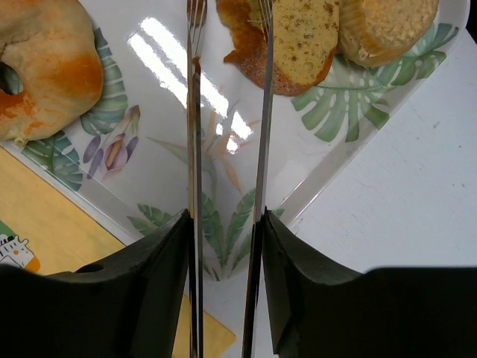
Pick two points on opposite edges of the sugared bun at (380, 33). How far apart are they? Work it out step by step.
Actual size ≈ 5.5 cm
Edges: (338, 33), (424, 33)
Apparent size = 424 − 338 = 86 px
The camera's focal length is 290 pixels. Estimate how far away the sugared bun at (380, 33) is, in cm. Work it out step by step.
Depth = focal length × actual size / apparent size = 290 × 5.5 / 86 = 18.5 cm
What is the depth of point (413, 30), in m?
0.185
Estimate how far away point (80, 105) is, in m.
0.182
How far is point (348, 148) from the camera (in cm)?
22.3
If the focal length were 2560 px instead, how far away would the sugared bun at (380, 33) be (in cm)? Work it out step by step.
Depth = focal length × actual size / apparent size = 2560 × 5.5 / 86 = 163.7 cm
